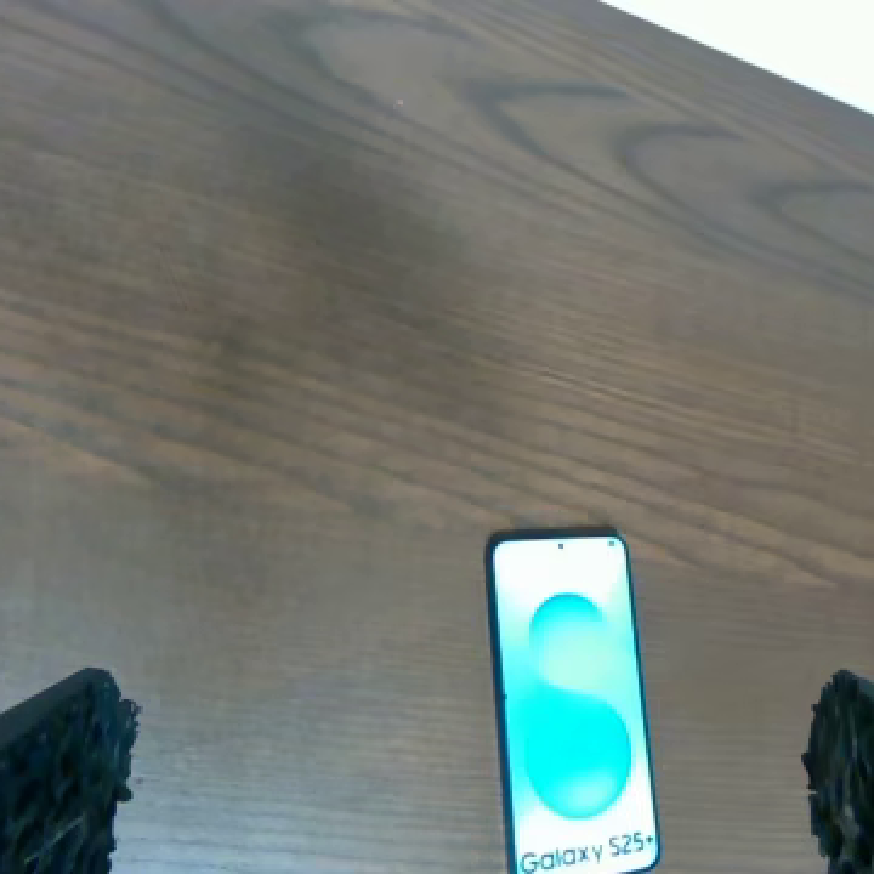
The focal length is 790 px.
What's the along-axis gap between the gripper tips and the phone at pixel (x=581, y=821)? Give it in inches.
Roughly 6.9 in.
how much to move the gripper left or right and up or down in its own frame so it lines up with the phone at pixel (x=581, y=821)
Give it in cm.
Go 4.8 cm to the right and 24.3 cm down.
